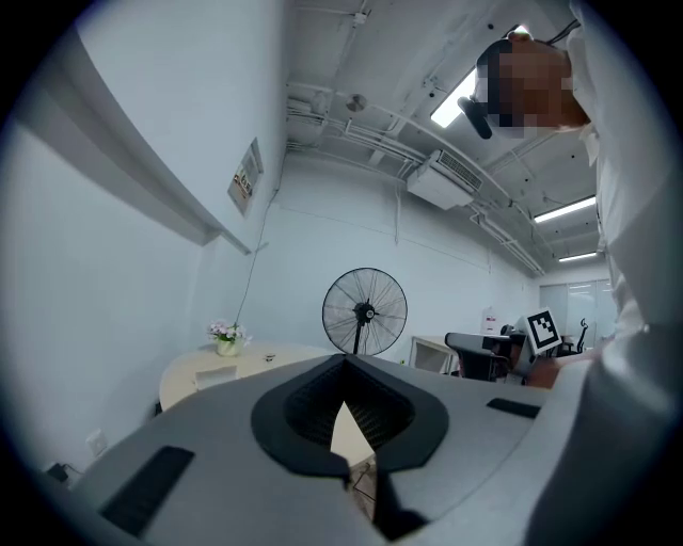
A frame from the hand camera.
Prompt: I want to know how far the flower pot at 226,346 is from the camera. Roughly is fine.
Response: 66 cm from the camera.

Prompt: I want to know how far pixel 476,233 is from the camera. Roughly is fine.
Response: 276 cm from the camera.

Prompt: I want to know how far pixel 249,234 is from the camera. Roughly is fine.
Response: 142 cm from the camera.

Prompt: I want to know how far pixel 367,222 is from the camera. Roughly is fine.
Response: 212 cm from the camera.

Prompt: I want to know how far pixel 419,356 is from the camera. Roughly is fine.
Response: 200 cm from the camera.

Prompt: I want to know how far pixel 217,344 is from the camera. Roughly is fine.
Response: 66 cm from the camera.

